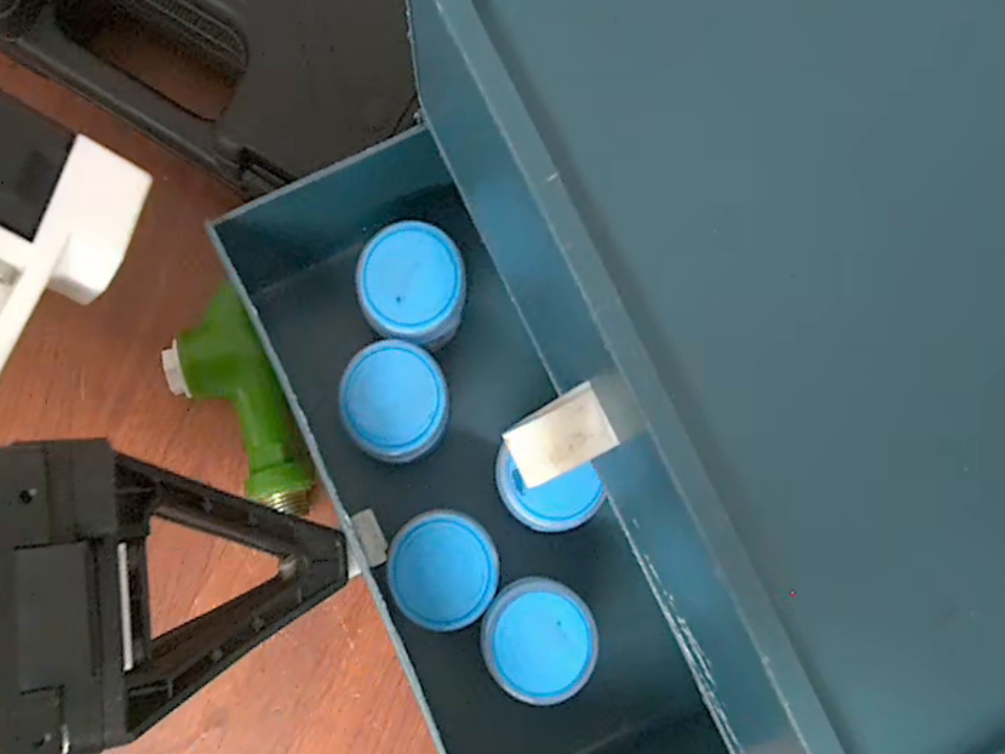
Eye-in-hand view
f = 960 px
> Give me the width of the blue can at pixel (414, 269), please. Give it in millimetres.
roughly 35 millimetres
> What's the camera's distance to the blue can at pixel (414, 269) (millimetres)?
roughly 297 millimetres
